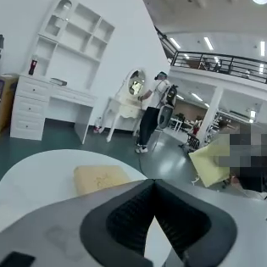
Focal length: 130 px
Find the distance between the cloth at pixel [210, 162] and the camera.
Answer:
0.2 m
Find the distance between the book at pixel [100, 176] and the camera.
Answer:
0.4 m
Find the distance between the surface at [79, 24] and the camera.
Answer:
1.5 m
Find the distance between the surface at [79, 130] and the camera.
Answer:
2.1 m
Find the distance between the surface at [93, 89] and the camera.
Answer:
2.2 m
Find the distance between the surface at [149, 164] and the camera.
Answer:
2.1 m
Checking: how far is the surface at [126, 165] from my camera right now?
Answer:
0.6 m
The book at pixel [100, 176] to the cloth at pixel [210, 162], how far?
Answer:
0.3 m
